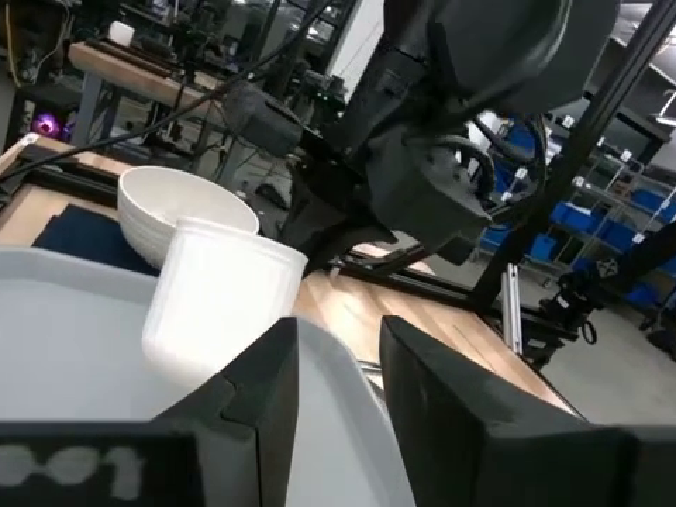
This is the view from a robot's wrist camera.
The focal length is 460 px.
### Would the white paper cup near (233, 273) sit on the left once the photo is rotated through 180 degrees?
no

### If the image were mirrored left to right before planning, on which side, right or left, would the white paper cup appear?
right

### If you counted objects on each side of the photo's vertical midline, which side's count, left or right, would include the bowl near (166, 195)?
left

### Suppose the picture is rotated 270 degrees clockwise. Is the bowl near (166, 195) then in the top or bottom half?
bottom

